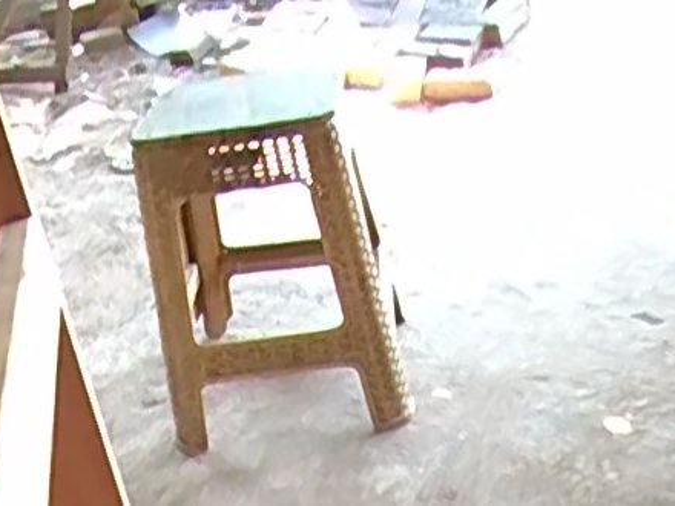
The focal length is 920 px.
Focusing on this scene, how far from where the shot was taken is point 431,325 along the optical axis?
1.553 meters

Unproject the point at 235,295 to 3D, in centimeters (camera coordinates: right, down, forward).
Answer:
(-19.0, 7.9, 173.0)

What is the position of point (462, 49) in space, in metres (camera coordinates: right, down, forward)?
(0.370, -0.602, 2.716)

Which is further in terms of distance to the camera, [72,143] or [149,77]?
[149,77]

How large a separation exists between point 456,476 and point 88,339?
0.867 meters

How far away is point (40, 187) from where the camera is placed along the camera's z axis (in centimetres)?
236.7

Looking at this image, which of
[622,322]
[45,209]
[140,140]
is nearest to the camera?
[140,140]

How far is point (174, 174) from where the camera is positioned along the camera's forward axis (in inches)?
47.03

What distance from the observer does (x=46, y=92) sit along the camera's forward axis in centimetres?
280.0

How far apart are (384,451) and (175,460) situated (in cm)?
30.6

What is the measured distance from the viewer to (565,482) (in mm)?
1182

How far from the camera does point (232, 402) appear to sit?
145.1 cm

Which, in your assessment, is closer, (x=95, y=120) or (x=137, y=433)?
(x=137, y=433)

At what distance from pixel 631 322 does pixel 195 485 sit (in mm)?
713

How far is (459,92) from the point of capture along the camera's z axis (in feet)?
8.080

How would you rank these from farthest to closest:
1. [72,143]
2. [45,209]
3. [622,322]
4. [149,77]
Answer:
[149,77] > [72,143] > [45,209] > [622,322]

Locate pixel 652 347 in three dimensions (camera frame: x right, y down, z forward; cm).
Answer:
(47.1, 14.1, 135.9)

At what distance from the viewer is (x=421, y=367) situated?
1.466 meters

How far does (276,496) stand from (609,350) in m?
0.553

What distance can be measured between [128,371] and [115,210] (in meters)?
0.706

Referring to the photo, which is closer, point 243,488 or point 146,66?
point 243,488

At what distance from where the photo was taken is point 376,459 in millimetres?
1254
